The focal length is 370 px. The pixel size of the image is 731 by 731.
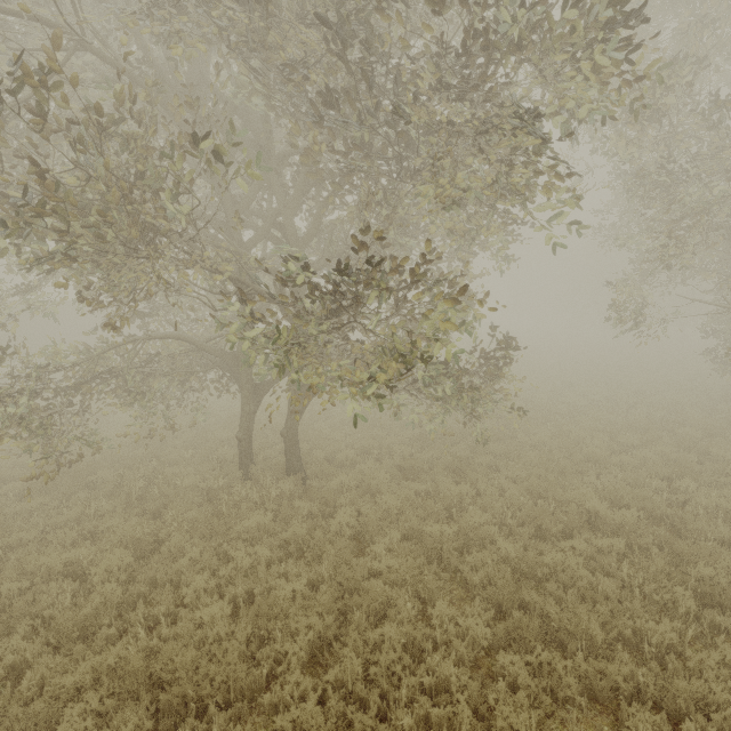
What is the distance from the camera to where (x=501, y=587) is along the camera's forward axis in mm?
5855

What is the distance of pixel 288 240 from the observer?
9.41 meters

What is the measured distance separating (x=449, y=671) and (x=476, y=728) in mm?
626

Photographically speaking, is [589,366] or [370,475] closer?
[370,475]

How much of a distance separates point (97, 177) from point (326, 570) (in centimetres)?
680

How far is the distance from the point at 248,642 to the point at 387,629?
205 cm

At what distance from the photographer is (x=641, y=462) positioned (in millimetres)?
10398

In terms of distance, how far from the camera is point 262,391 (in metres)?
9.98

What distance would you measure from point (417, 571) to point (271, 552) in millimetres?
2903

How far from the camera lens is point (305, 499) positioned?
29.6ft

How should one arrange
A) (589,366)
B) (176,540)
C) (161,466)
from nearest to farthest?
(176,540) → (161,466) → (589,366)

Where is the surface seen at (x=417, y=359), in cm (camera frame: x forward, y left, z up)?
(662, -94, 11)

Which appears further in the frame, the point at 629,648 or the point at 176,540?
the point at 176,540

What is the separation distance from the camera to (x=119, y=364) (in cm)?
1101

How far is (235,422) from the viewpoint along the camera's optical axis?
14.6 metres

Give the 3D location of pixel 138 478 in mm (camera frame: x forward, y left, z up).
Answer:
(9391, 5825, -2891)

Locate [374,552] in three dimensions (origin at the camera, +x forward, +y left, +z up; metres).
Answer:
(7.10, -0.17, -3.63)

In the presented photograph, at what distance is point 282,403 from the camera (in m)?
17.4

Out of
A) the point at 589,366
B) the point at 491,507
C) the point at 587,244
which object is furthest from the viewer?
the point at 587,244

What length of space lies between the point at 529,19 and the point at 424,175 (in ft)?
6.80

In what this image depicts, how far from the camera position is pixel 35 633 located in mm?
5754

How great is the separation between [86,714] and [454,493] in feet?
22.9

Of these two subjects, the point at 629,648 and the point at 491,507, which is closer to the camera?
the point at 629,648
